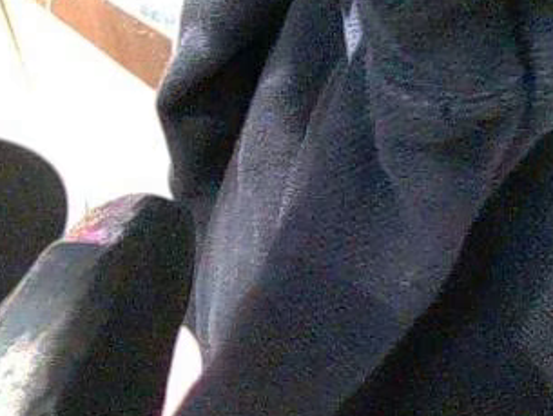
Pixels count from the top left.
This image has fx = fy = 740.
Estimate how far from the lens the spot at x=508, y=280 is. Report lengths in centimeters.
Roughly 9.8 cm
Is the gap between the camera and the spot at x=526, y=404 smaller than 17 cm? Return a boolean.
True
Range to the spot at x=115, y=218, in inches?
Roughly 3.4 in
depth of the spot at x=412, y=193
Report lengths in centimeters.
Roughly 8.1 cm
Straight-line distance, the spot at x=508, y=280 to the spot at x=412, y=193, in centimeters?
Roughly 2.7 cm
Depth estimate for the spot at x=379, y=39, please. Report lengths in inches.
Roughly 2.7 in
